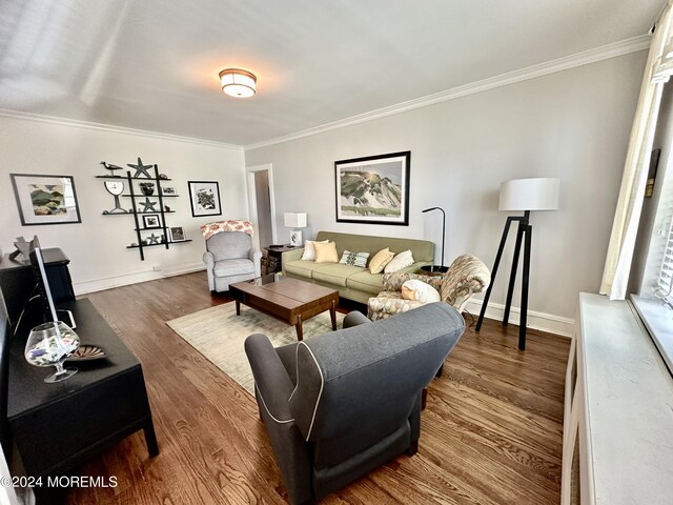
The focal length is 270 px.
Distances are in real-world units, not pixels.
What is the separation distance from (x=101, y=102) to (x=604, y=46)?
492 centimetres

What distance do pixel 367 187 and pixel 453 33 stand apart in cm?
209

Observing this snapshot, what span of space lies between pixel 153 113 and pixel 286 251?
2503 millimetres

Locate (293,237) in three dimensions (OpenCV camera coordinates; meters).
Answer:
(-0.76, -0.27, 4.80)

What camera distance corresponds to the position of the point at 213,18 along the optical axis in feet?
5.71

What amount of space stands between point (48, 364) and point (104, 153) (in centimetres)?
420

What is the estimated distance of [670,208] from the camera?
1691mm

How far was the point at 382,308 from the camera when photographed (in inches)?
86.9

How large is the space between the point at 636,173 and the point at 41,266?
357 cm

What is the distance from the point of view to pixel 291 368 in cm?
151

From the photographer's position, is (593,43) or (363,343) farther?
(593,43)

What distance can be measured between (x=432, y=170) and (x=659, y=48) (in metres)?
1.84

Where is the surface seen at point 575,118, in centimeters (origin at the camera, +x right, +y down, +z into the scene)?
(210, -118, 236)

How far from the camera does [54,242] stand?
381 cm

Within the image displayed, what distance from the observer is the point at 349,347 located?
829mm

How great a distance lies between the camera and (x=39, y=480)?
1086 mm

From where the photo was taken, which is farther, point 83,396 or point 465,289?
point 465,289

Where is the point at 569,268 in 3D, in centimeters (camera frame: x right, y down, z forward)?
(220, 15, 254)

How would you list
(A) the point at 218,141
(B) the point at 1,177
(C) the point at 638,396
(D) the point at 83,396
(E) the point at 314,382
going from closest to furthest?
(E) the point at 314,382, (C) the point at 638,396, (D) the point at 83,396, (B) the point at 1,177, (A) the point at 218,141

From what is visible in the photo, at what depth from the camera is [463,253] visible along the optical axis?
3133mm

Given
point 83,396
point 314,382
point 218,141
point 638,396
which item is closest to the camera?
point 314,382

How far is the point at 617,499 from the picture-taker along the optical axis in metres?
0.63

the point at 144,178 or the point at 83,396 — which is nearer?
the point at 83,396
